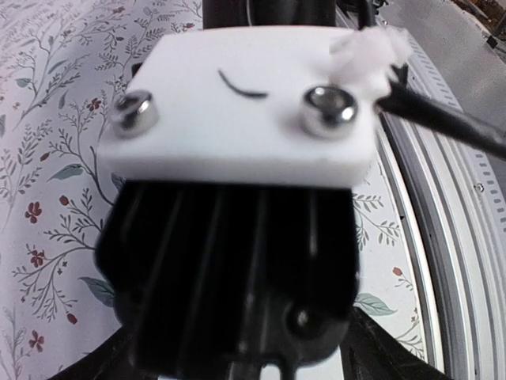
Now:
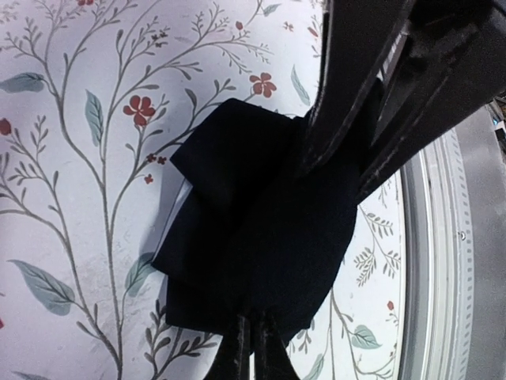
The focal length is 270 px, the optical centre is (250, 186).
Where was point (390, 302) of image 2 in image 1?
[395, 268]
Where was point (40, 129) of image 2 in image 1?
[86, 196]
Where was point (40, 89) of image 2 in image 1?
[81, 172]
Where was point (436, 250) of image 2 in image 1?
[448, 210]
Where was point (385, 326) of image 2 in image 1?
[396, 292]
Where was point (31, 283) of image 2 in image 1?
[93, 290]
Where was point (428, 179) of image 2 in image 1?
[421, 146]
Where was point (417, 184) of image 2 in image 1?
[410, 154]
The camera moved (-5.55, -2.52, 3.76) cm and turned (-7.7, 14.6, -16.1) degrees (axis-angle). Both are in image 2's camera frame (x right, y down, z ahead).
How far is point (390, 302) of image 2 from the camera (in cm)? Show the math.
Same point in image 1: (395, 268)
Lens distortion: too large to triangulate
Estimated depth ≈ 15.9 cm
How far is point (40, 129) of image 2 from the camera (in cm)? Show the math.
Same point in image 1: (86, 196)
Lens distortion: too large to triangulate
Estimated depth ≈ 9.2 cm
